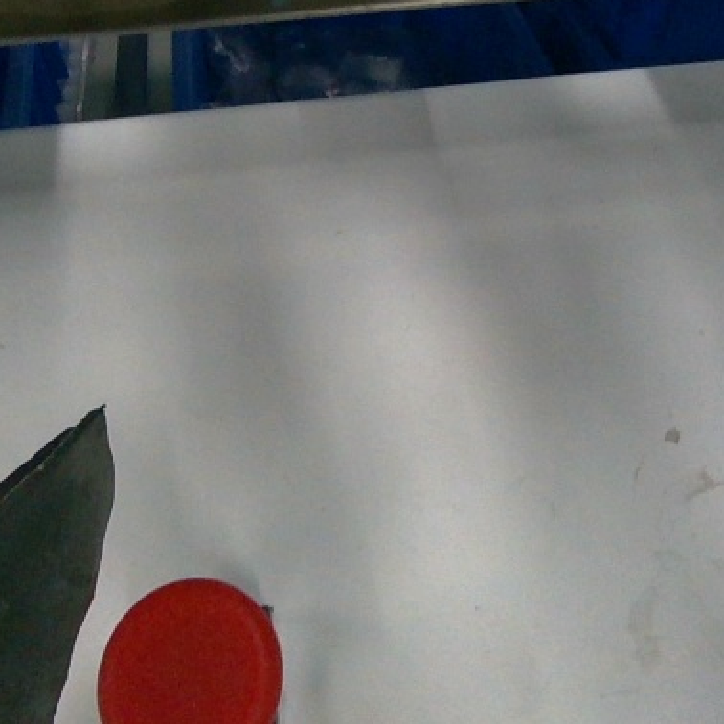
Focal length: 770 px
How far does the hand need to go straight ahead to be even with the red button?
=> 0.8in
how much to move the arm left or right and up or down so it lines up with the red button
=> left 1.6in, down 2.9in
